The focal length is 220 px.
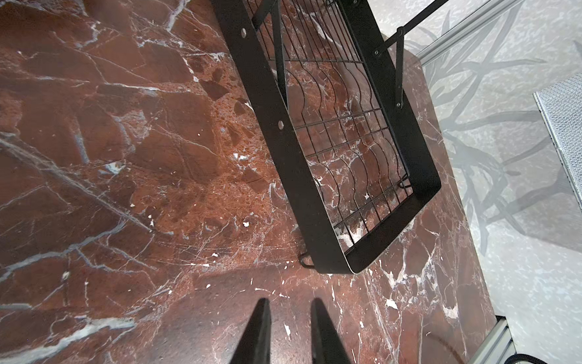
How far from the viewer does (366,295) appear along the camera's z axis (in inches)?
12.26

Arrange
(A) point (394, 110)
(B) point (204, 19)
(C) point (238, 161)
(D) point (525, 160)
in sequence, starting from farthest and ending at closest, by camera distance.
1. (D) point (525, 160)
2. (A) point (394, 110)
3. (B) point (204, 19)
4. (C) point (238, 161)

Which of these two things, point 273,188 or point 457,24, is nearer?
point 273,188

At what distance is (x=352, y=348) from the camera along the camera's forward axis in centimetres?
27.4

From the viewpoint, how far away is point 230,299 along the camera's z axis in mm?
211

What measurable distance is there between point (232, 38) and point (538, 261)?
0.78 metres

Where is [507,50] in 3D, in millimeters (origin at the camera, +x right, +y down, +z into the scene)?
(561, -319, 570)

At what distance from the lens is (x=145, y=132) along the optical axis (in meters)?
0.21

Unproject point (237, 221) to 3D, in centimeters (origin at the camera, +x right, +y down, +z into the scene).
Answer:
(-5.6, 3.9, 23.4)

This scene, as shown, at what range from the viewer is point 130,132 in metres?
0.20

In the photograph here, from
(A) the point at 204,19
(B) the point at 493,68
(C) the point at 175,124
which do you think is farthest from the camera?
(B) the point at 493,68

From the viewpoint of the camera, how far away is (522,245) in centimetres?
54.2

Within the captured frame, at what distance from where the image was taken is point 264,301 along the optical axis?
0.313ft

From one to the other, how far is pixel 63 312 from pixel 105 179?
90 mm

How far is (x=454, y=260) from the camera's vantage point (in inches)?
19.25

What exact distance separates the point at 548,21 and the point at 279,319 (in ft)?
2.72

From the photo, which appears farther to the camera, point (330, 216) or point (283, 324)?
point (330, 216)

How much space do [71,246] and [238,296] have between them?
134mm

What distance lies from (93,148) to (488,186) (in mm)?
814

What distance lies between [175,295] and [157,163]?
11.1 cm

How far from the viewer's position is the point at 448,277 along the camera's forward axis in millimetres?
457

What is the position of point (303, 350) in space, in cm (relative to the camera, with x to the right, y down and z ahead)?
(1.4, 17.2, 23.9)

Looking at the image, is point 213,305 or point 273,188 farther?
point 273,188
